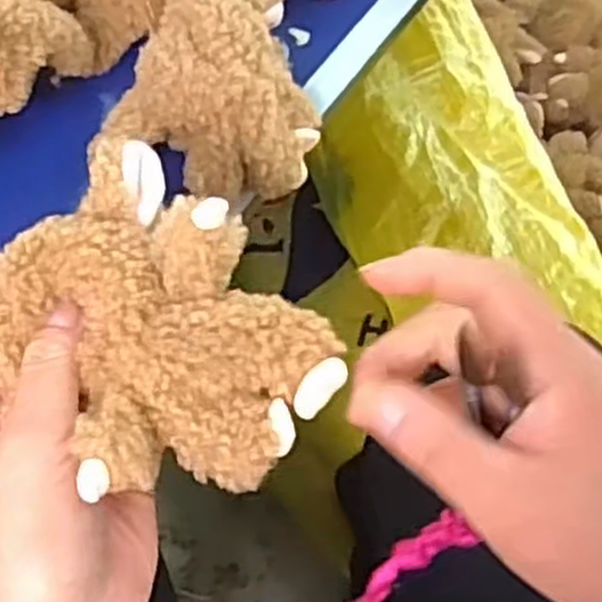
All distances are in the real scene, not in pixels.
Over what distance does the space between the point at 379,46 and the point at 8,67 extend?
22.3cm

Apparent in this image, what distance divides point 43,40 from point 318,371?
0.224 meters

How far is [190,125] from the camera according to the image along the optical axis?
0.425 metres

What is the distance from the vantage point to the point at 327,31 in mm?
521

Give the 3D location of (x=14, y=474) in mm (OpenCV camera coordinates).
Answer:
(-95, 57, 296)

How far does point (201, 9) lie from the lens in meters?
0.424

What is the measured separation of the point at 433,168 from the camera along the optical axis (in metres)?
0.729

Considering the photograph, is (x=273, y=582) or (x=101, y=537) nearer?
(x=101, y=537)

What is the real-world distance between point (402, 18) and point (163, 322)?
305 millimetres

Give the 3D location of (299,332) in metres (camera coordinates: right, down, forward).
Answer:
(-0.001, 0.011, 0.309)

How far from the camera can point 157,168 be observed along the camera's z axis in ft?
1.141

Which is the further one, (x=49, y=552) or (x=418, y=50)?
(x=418, y=50)

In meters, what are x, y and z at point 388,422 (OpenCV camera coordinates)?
(0.029, 0.040, 0.301)

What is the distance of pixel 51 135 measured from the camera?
470mm

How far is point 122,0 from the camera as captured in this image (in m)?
0.472

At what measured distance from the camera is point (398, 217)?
735mm

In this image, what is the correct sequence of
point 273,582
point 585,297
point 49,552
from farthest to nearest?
point 273,582
point 585,297
point 49,552

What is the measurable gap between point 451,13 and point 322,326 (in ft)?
1.810

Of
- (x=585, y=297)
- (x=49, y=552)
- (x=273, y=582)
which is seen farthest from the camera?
(x=273, y=582)

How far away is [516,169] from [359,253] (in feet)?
0.483

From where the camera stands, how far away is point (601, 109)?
3.103ft

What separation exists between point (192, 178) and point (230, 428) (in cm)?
16.5
